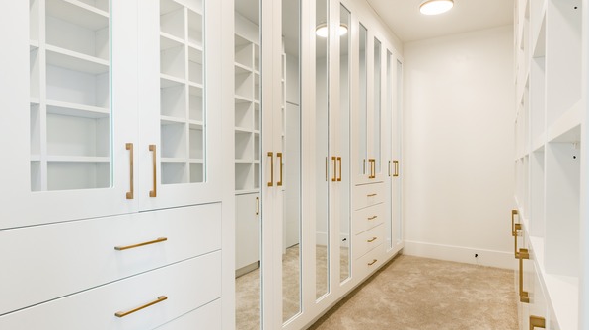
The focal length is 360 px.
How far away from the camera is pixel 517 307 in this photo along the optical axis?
2754 mm

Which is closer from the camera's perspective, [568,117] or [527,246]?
[568,117]

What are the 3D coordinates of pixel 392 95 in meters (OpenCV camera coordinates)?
(1.11, -0.80, 4.13)

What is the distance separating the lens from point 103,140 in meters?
1.20

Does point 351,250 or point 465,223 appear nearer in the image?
point 351,250

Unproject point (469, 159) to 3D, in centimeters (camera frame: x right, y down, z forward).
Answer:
(205, -7, 428)

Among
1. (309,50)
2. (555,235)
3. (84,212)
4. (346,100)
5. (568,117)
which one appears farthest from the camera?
(346,100)

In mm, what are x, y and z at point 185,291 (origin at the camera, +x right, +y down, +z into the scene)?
(-453, 525, 1489)

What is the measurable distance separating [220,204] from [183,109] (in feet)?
1.54

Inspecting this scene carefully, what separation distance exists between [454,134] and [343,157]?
2127 millimetres

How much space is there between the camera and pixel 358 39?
3207 mm

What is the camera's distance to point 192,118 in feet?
5.06

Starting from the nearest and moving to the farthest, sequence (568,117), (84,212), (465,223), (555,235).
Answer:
(568,117) < (555,235) < (84,212) < (465,223)

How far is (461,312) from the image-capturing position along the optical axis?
2796 millimetres

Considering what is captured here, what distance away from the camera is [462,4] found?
351 cm

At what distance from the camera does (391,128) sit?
4.10m

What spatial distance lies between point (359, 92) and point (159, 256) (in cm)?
239

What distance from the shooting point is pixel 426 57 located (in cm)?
450

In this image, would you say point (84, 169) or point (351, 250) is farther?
point (351, 250)

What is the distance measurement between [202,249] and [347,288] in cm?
174

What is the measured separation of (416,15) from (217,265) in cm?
333

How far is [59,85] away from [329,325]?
2.22 metres

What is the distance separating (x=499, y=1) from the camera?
11.3 ft
